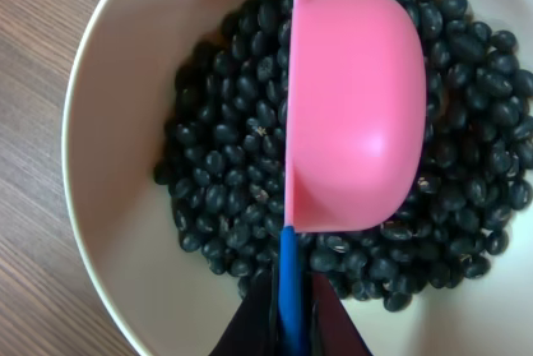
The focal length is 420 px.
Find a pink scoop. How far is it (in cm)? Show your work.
Position in the image: (356, 98)
Edges: (289, 106), (424, 112)
Size in the image = sqrt((424 - 289)^2 + (112 - 106)^2) = 135 px
Actual size ≈ 3.7 cm
Distance from the camera = focal length * actual size / size in the image = 420 * 3.7 / 135 = 11.5 cm
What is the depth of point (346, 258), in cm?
16.3
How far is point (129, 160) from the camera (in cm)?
15.1
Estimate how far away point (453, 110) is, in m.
0.149
